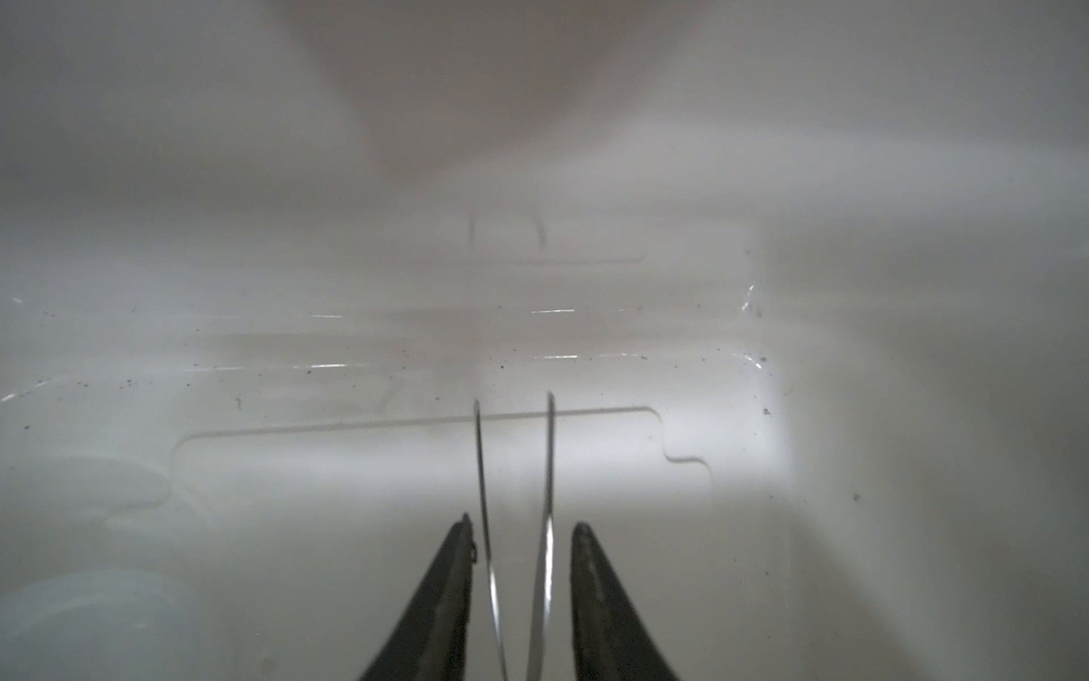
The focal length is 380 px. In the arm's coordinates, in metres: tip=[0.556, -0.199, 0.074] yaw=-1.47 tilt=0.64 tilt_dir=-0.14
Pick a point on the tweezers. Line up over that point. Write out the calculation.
Tweezers: pixel (551, 491)
Spot straight below the gripper: (497, 499)
Gap right in the picture ≈ 0.020 m
Gap up in the picture ≈ 0.002 m
Picture right, in the arm's axes = (cos(yaw), sin(yaw)) = (cos(-1.47), sin(-1.47)) = (0.101, -0.995)
Picture up, in the arm's axes = (-sin(yaw), cos(yaw)) = (0.995, 0.101)
Move = gap right × picture right + gap up × picture up = 0.020 × (0.101, -0.995) + 0.002 × (0.995, 0.101) = (0.004, -0.020) m
Goal = tip + move = (0.556, -0.199) + (0.004, -0.020) = (0.560, -0.219) m
Distance to move = √(0.004² + (-0.020)²) = 0.02040 m
Lined up before moving (within 0.02 m)? 0.02040 ≥ 0.02, so no
